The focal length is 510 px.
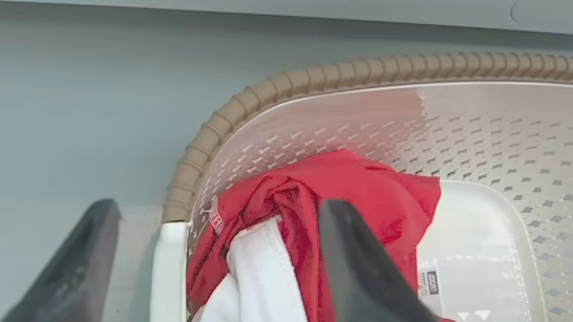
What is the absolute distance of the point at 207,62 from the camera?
332 millimetres

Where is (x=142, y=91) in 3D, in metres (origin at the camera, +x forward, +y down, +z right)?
(0.315, -0.043, -0.090)

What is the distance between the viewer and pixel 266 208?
22.3 centimetres

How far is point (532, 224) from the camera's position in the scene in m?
0.34

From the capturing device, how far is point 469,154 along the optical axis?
0.32 metres

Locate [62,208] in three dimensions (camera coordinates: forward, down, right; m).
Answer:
(0.286, 0.027, -0.131)

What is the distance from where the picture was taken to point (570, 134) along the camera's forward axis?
0.978ft

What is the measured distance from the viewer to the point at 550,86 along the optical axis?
0.27 m

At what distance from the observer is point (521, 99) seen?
0.28 m

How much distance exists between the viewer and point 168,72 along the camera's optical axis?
1.058 ft

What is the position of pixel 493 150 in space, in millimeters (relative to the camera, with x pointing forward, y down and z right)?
(317, -5, 119)

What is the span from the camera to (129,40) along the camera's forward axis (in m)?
0.32
